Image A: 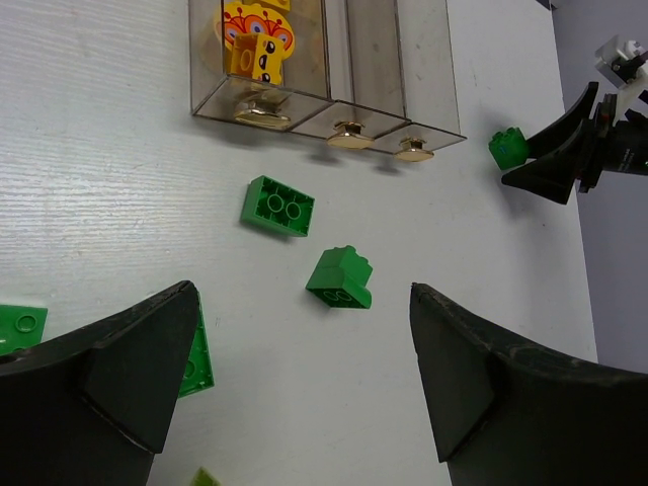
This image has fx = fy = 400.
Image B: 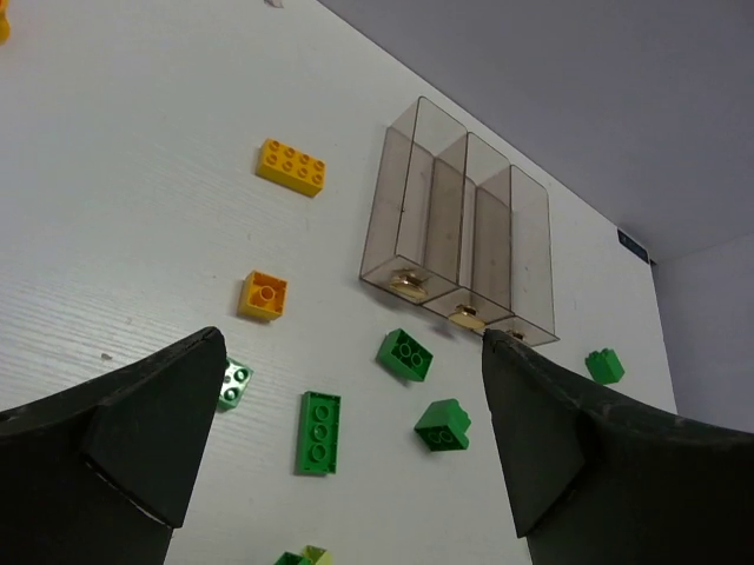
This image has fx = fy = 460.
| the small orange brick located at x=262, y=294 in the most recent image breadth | 3.7 centimeters |
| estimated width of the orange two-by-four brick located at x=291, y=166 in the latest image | 3.7 centimeters |
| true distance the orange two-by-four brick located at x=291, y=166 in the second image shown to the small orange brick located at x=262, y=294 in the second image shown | 13.1 centimeters |
